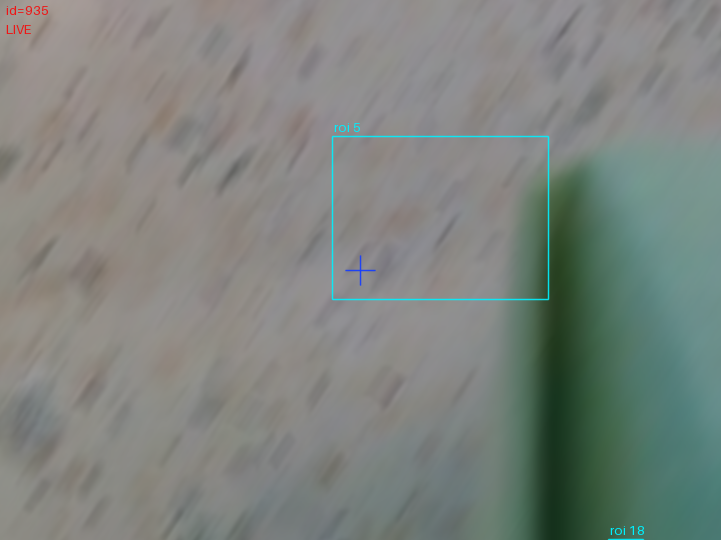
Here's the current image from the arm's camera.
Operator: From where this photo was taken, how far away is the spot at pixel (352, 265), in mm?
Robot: The spot at pixel (352, 265) sits about 139 mm away.
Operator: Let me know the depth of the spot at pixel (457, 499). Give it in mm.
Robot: Roughly 132 mm from the viewpoint.
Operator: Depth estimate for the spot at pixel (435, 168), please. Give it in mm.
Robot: Around 142 mm.
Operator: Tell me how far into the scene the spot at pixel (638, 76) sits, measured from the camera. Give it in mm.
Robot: Its depth is about 147 mm.
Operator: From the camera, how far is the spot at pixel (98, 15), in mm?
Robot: It's about 145 mm away.
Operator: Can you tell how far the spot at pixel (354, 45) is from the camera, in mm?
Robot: Looks like 146 mm.
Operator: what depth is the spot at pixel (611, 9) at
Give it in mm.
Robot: 149 mm or so.
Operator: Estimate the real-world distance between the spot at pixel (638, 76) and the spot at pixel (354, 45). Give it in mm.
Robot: Close to 38 mm.
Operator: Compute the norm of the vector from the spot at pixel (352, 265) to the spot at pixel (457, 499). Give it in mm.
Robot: About 32 mm, straight-line.
